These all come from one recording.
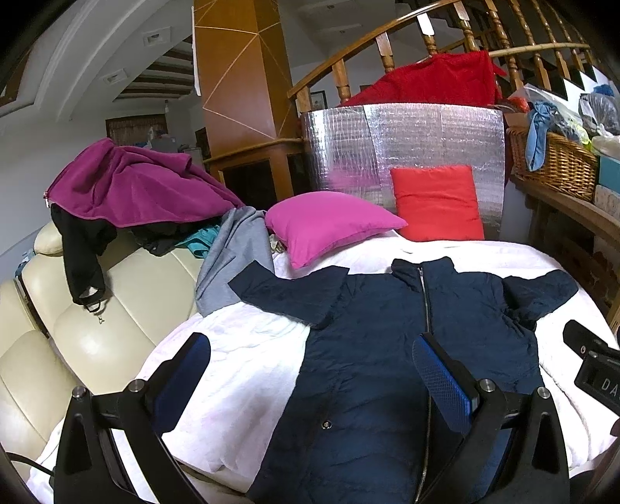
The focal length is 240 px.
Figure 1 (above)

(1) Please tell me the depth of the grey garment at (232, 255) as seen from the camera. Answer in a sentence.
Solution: The camera is separated from the grey garment at (232, 255) by 29.2 in.
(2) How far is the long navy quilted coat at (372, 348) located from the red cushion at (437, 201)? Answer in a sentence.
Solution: Taking depth into account, the long navy quilted coat at (372, 348) and the red cushion at (437, 201) are 30.1 in apart.
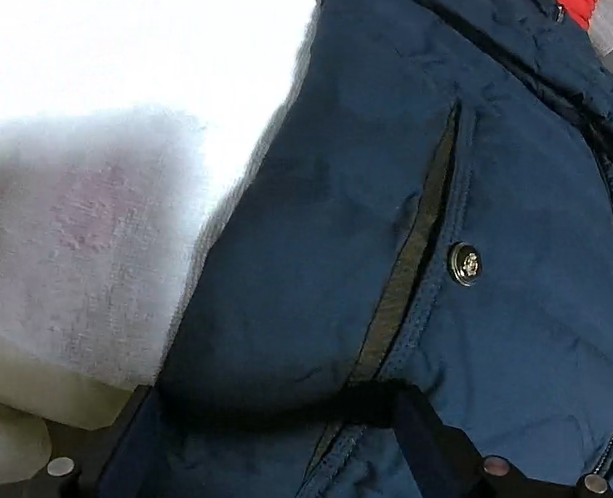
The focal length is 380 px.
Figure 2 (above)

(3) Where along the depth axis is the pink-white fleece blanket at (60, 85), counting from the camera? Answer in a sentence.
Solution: From the lens, the pink-white fleece blanket at (60, 85) is about 5.6 in away.
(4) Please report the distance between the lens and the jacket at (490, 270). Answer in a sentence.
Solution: Measured from the camera, the jacket at (490, 270) is 5.8 in away.
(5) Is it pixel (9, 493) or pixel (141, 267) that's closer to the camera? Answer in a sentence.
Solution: In the depth comparison of pixel (9, 493) and pixel (141, 267), the closer one is pixel (9, 493).
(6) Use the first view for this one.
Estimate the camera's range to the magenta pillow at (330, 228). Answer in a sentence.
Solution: The camera is separated from the magenta pillow at (330, 228) by 26.7 in.
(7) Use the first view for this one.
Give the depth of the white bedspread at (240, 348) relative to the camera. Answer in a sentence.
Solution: Relative to the camera, the white bedspread at (240, 348) sits at a depth of 19.5 in.
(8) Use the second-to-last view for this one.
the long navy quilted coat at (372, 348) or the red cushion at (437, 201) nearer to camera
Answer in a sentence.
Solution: Between the long navy quilted coat at (372, 348) and the red cushion at (437, 201), the one more in the foreground is the long navy quilted coat.
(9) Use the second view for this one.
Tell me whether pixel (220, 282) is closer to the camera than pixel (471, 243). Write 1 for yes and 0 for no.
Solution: 1
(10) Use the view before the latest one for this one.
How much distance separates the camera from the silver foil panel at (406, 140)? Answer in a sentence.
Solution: In camera coordinates, the silver foil panel at (406, 140) has a depth of 36.7 in.
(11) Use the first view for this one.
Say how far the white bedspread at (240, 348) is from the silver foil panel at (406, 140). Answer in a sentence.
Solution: Measured in 3D, the distance from the white bedspread at (240, 348) to the silver foil panel at (406, 140) is 42.3 in.
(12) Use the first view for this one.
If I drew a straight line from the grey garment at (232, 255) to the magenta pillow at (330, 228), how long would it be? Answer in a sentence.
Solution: The direct distance between the grey garment at (232, 255) and the magenta pillow at (330, 228) works out to 12.6 in.
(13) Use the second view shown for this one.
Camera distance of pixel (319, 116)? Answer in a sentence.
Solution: The distance from the camera to pixel (319, 116) comes out to 6.0 in.
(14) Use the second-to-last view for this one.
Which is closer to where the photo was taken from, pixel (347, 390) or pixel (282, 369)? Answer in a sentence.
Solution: When pixel (347, 390) and pixel (282, 369) are compared by distance to the camera, the closer is pixel (347, 390).
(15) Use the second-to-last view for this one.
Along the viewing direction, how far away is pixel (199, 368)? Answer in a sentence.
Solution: The camera is separated from pixel (199, 368) by 3.7 in.
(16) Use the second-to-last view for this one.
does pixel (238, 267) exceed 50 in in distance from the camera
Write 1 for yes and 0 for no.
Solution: 0
